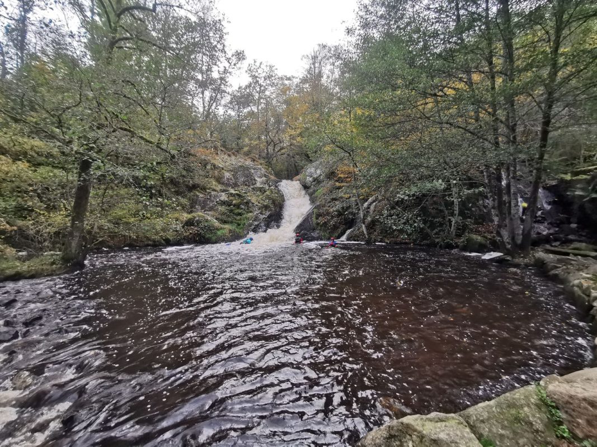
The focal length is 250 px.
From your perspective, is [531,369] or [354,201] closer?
[531,369]

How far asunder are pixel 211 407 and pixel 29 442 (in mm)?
1565

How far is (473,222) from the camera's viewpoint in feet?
37.9

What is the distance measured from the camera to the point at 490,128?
762 cm

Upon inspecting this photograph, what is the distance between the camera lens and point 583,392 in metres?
2.03

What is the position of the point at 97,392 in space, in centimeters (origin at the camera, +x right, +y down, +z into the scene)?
(-238, 200, 292)

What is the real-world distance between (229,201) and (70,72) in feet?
42.5

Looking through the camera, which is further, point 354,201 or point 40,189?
point 354,201

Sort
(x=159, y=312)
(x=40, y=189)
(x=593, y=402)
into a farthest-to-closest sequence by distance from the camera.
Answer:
(x=40, y=189) > (x=159, y=312) > (x=593, y=402)

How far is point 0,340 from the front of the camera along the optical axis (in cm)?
394

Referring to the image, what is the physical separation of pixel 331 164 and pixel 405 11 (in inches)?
339

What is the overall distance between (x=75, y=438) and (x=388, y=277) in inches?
275

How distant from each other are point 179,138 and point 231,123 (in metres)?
17.6

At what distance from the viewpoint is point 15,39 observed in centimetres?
578

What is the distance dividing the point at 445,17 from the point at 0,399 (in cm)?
1255

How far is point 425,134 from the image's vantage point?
409 inches

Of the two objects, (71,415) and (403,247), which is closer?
(71,415)

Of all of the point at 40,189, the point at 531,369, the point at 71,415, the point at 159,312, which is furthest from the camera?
the point at 40,189

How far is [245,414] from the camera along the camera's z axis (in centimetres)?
266

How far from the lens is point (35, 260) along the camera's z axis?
7.12 meters

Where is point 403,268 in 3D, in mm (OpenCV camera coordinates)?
(3550, 1520, 8336)

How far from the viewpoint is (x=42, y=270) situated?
6957mm

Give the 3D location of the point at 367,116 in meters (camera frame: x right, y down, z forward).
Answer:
(2.60, -4.02, 9.27)
